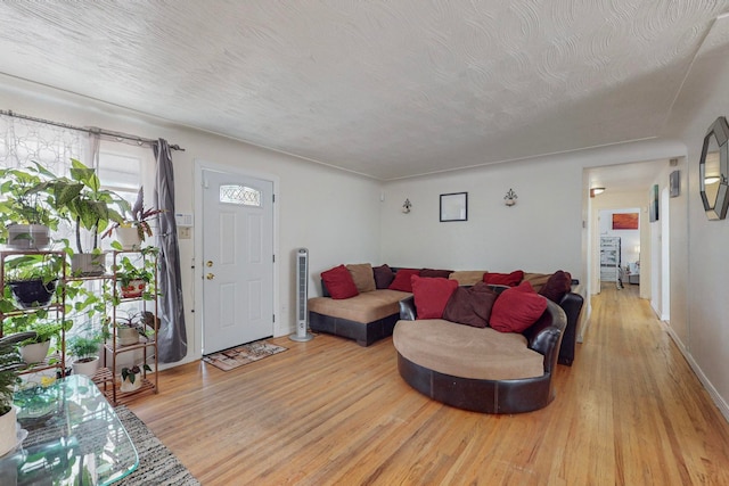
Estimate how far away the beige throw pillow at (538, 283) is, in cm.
403.3
